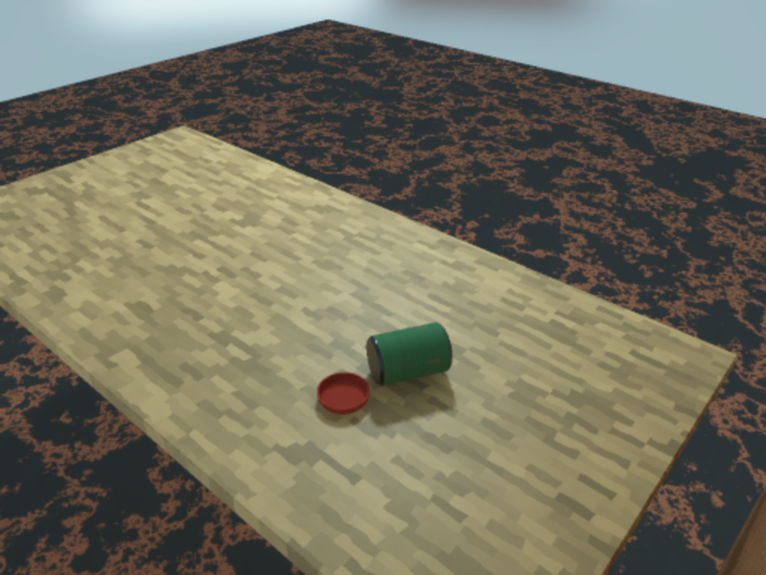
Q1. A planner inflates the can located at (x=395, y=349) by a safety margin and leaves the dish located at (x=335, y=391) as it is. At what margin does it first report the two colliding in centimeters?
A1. 1.4

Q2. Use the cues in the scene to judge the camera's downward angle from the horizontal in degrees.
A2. 35

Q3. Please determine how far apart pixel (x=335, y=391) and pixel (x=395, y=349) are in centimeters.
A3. 10.8

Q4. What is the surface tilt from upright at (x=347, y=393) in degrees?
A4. 90

